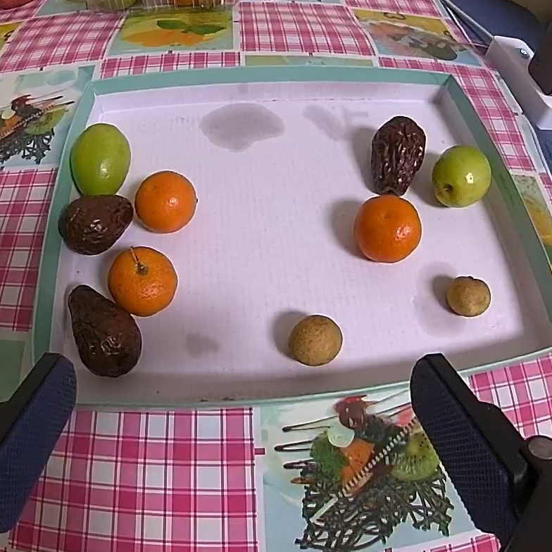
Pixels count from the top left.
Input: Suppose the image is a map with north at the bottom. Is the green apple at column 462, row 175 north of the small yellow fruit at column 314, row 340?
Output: no
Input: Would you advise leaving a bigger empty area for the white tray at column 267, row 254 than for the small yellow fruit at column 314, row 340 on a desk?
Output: yes
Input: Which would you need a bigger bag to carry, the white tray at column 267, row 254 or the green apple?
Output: the white tray
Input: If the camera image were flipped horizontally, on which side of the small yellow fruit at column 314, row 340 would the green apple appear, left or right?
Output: left
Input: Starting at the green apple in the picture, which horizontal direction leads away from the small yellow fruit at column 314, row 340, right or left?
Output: right
